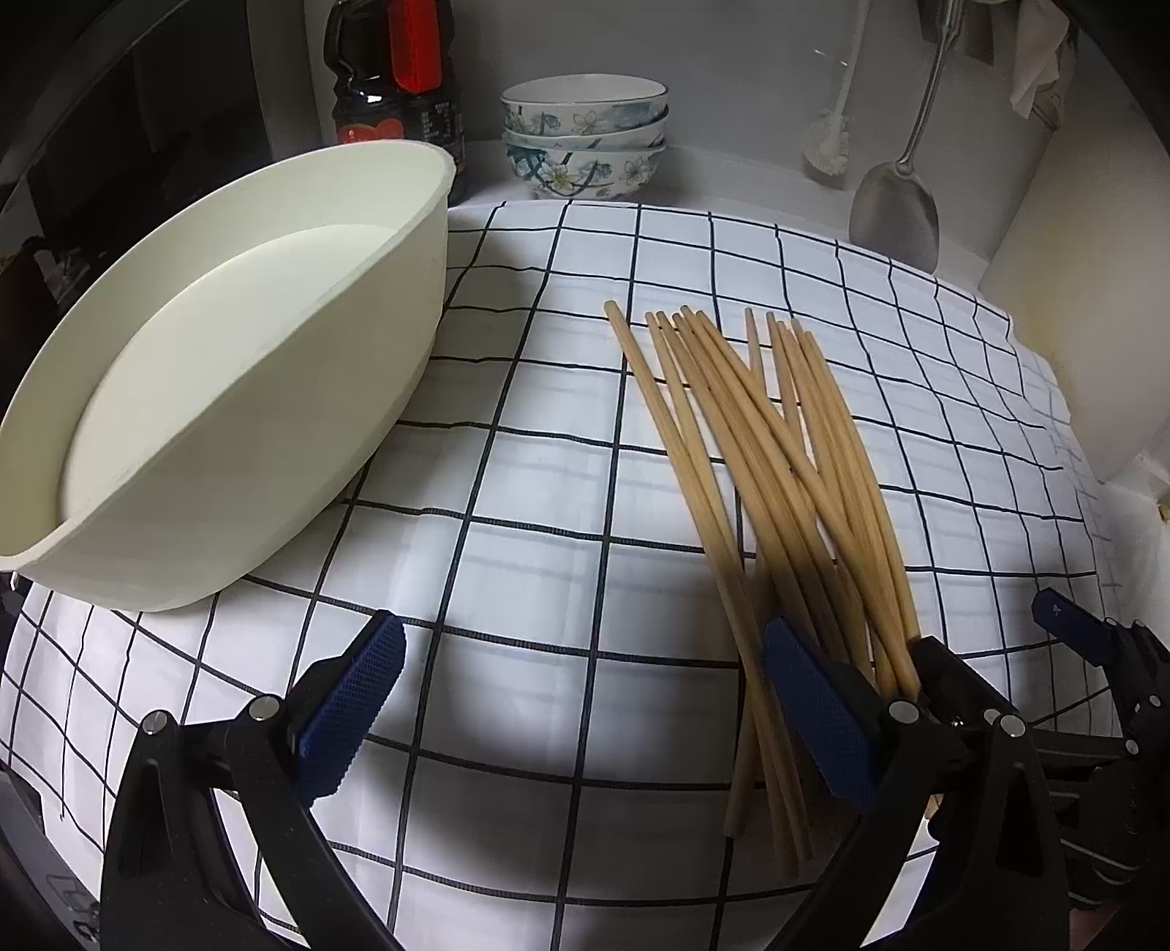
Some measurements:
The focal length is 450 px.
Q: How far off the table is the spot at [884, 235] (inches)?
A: 1.6
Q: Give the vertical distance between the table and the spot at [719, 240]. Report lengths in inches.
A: 0.6
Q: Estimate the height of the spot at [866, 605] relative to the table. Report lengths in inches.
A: 0.0
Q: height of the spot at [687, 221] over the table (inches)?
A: 0.8
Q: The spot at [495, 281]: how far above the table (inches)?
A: 0.0
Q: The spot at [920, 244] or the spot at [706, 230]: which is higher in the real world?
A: spot at [920, 244]
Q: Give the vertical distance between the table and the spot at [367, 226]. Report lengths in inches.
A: 1.0
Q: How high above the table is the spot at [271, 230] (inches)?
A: 1.3
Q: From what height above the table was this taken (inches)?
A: 5.3
